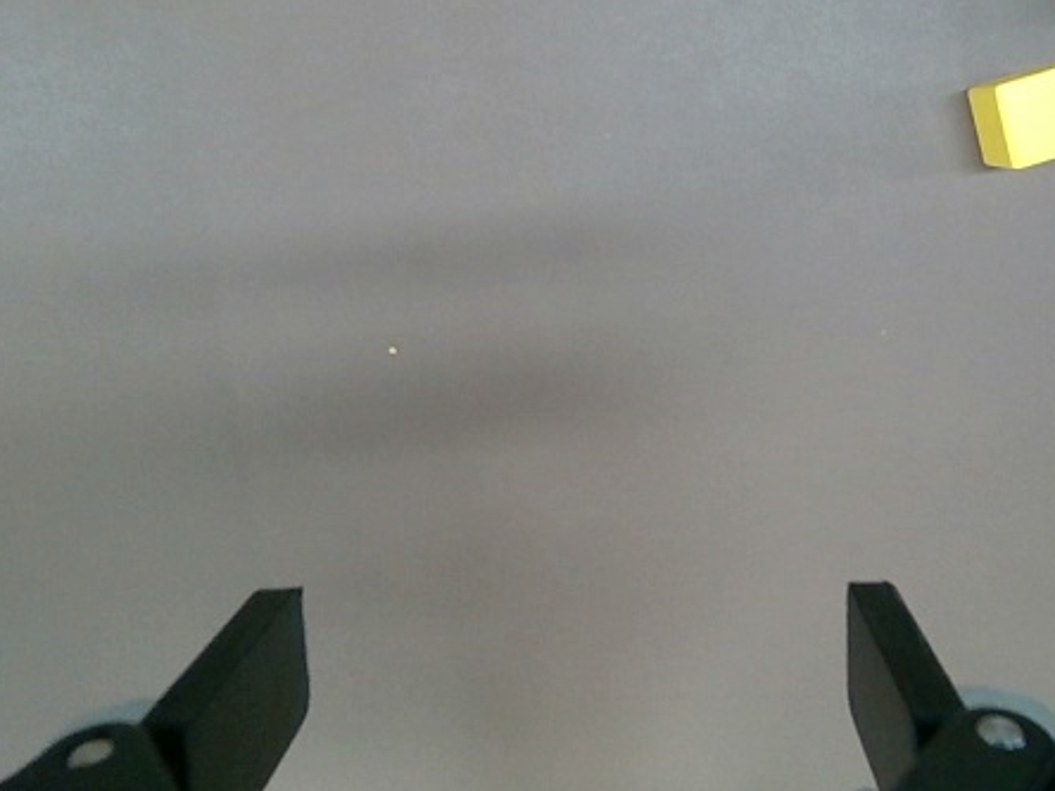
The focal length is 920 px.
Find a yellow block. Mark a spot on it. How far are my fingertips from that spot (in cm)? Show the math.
Where the fingertips would meet: pixel (577, 602), depth ≈ 16.4 cm
Yellow block: pixel (1037, 119), depth ≈ 51.5 cm
Ahead = object depth - fingertip depth = 51.5 - 16.4 = 35.1 cm
Right of the fingertips ≈ 23.5 cm
Down from the fingertips ≈ -14.3 cm
Straight-line distance = √(ahead² + right² + down²) = √(35.1² + 23.5² + (-14.3)²) = 44.6 cm
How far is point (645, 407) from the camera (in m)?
0.591
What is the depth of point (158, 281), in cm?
58.6
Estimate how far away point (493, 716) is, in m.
0.625
